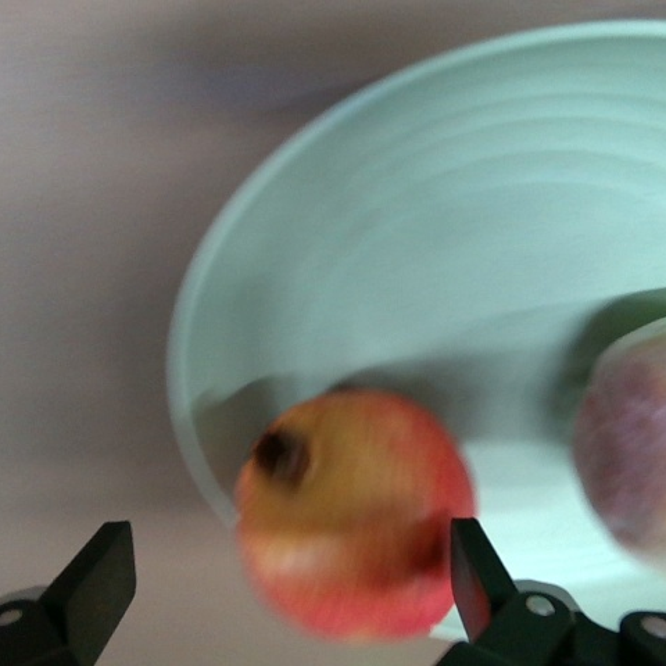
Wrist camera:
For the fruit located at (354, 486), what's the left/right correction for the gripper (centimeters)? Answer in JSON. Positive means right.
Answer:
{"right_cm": 1.8}
